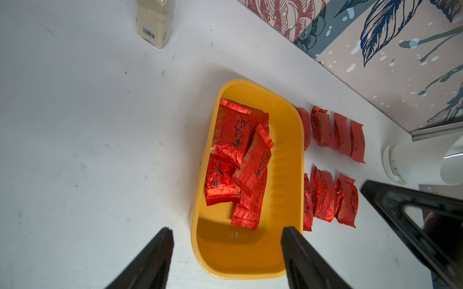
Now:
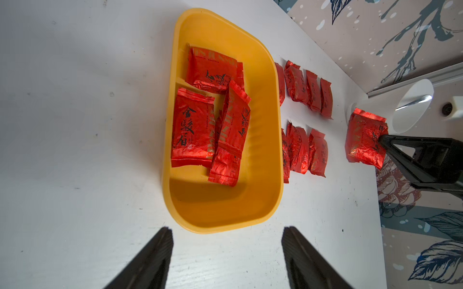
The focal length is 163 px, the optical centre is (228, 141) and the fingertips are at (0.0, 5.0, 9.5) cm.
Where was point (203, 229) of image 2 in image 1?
[220, 273]
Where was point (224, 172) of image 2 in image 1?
[246, 216]
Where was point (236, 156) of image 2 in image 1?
[257, 200]
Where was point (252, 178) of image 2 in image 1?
[272, 225]
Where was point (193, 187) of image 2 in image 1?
[216, 227]
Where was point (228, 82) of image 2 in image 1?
[255, 128]
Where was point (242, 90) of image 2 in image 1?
[267, 136]
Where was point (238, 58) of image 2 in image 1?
[264, 109]
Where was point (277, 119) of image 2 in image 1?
[300, 167]
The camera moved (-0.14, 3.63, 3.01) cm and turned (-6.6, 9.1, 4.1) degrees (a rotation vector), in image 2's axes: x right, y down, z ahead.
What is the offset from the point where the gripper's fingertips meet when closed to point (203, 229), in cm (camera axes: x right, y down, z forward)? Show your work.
Match in image 1: (220, 273)
Lens distortion: small, but non-square pixels can throw off triangulation
Depth by eye ≈ 15.9 cm
Right of the camera ≈ -2.4 cm
Down from the camera ≈ 8.1 cm
From the fingertips = (right, down, depth) - fingertips = (-2.4, 8.1, 15.9) - (0.0, 5.0, 9.5) = (-2.4, 3.1, 6.4) cm
Between the fingers? no
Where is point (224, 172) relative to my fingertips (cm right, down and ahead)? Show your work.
Match in image 1: (246, 216)
Lens distortion: small, but non-square pixels can throw off triangulation
Depth by eye ≈ 23.8 cm
Right of the camera ≈ -0.6 cm
Down from the camera ≈ 4.2 cm
From the fingertips = (right, down, depth) - fingertips = (-0.6, 4.2, 23.8) - (0.0, 5.0, 9.5) = (-0.6, -0.8, 14.3) cm
Between the fingers? no
